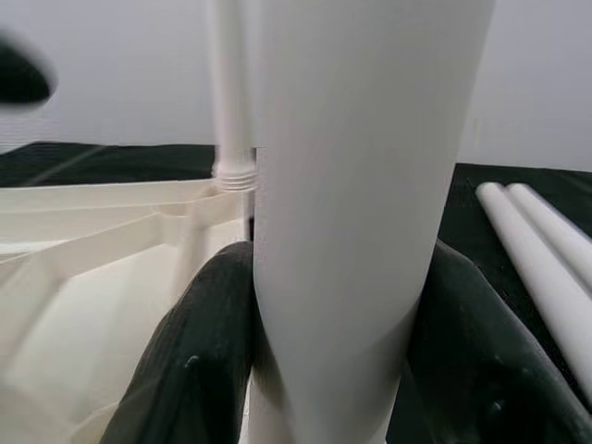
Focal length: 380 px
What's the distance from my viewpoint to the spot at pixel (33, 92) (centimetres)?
11.2 cm
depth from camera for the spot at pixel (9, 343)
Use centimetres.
26.8 cm
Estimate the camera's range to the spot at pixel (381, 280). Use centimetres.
6.2 cm
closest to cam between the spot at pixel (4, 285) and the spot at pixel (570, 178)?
The spot at pixel (4, 285)
